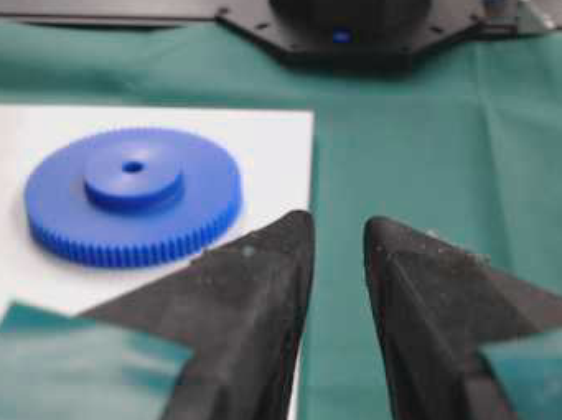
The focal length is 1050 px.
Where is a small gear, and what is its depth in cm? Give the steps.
Location: (126, 200)
Edges: (25, 198), (241, 198)
Span in the image = 241 - 25 = 216 px
Actual span ≈ 12.3 cm
Depth = focal length · actual span / span in the image = 1050 · 12.3 / 216 = 59.8 cm
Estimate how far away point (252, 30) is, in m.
0.78
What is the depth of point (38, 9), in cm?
87.2
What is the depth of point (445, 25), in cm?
78.3
